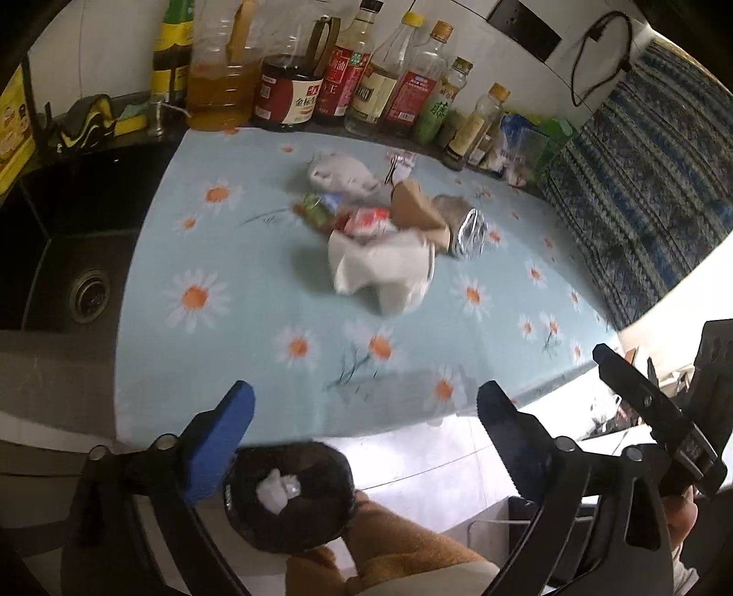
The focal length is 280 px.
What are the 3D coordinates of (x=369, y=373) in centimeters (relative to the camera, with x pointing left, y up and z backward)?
(-0.2, -5.9, -24.4)

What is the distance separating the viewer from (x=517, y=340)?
33.3cm

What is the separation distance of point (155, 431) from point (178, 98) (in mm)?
459

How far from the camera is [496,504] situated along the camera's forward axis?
1.07 m

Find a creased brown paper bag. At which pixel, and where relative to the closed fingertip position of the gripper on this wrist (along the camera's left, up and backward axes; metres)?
(415, 209), offset (-0.051, 0.140, -0.160)

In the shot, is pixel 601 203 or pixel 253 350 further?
pixel 601 203

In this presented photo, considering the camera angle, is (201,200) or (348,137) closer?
(201,200)

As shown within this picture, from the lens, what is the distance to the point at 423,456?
1.10 meters

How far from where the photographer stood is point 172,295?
0.21 meters

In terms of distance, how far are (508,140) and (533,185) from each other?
21.9 cm

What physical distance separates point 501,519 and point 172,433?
1.58 m

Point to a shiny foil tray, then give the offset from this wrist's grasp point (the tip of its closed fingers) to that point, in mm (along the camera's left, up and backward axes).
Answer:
[467,229], offset (-120, 127, -187)

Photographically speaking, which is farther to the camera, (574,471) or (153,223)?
(153,223)

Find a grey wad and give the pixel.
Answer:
(339, 172)

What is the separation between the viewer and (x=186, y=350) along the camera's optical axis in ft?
0.64

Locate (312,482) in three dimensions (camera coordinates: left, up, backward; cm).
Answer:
(12.6, -39.7, -54.0)

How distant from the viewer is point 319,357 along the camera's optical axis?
235 millimetres

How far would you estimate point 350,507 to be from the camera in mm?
445

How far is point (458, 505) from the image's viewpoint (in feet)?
3.37

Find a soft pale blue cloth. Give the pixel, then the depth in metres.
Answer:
[257,257], 0.257 metres

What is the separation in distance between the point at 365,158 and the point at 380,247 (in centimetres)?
25.8

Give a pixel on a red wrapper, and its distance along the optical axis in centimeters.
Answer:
[367, 219], 26.3 centimeters

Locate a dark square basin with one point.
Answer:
(69,257)
